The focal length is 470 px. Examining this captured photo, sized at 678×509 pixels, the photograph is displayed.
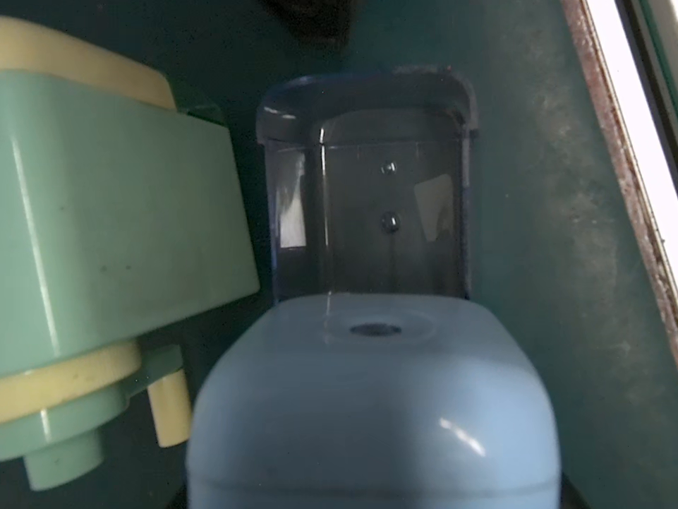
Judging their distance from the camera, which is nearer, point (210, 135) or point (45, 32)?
point (45, 32)

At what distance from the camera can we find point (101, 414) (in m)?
0.094

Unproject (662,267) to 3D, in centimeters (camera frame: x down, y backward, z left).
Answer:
(0.3, -13.0, -9.4)

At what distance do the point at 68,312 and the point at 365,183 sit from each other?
7.8 centimetres

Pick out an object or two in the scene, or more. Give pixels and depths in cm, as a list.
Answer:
- blue pencil sharpener [372,404]: 6.7 cm

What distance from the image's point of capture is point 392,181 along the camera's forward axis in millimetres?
135

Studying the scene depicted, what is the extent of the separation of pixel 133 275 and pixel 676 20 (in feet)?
0.479

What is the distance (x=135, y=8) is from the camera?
0.541 ft

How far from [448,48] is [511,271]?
6.3 centimetres

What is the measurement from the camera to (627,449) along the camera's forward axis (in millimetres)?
124

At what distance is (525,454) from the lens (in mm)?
66

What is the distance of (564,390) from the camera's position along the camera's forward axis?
12.8cm

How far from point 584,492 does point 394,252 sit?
3.15 inches

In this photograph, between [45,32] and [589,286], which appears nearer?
[45,32]

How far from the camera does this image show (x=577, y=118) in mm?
123

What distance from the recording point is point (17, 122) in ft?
0.283

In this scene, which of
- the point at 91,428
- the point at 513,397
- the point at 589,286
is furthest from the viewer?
the point at 589,286

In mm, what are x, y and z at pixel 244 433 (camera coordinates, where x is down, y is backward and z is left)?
(23, -69, 13)
